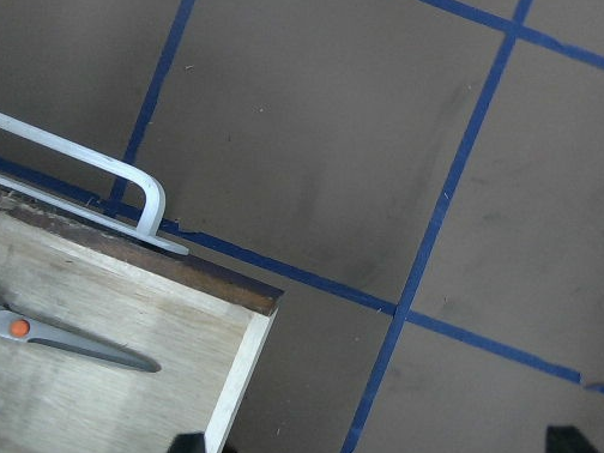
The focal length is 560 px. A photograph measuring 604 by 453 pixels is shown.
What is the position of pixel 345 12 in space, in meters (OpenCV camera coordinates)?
(0.034, -0.166, 0.435)

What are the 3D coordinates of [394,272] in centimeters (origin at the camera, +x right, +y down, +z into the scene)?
(7.4, 3.7, 44.1)

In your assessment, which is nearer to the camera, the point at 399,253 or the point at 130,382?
the point at 130,382

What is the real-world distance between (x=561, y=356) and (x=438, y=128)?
0.208 metres

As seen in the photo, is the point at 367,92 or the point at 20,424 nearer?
the point at 20,424

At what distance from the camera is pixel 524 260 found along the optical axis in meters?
0.434

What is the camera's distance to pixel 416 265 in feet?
1.444

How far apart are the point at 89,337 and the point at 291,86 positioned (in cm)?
23.6

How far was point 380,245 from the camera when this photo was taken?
17.37 inches

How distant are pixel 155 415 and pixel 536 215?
1.030 ft

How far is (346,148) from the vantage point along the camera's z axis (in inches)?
17.31

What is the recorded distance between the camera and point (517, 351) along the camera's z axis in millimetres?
438

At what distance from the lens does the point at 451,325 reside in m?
0.440

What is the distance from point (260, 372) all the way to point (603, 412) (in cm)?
27.9

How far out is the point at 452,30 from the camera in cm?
43.1

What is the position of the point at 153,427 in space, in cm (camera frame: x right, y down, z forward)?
(-8.7, 11.8, 33.1)

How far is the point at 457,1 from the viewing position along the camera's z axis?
43.1 centimetres

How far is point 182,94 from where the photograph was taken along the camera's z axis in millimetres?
446

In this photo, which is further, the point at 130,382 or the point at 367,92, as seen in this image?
the point at 367,92

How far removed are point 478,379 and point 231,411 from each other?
24.1 cm

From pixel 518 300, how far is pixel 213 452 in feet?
0.894
